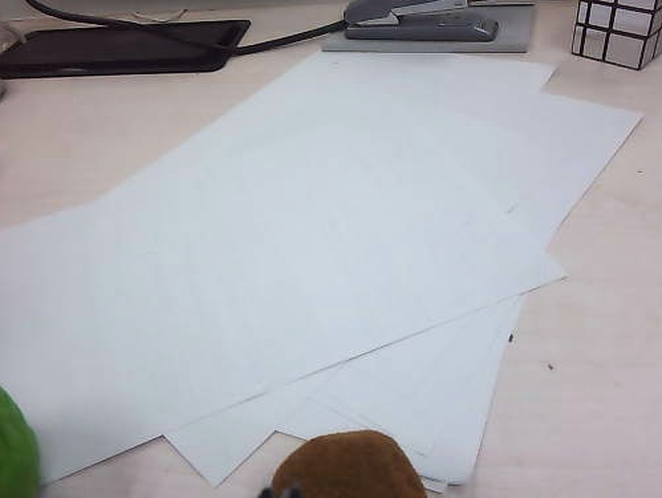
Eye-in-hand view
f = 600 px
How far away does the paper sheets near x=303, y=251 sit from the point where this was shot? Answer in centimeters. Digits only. 35.8
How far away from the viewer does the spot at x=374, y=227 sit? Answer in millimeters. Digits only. 365
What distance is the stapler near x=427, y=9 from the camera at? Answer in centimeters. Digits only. 52.8
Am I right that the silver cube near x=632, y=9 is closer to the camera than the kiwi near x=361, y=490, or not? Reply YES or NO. NO.
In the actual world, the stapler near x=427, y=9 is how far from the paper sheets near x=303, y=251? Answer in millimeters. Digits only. 287
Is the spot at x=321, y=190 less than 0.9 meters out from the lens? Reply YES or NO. YES.
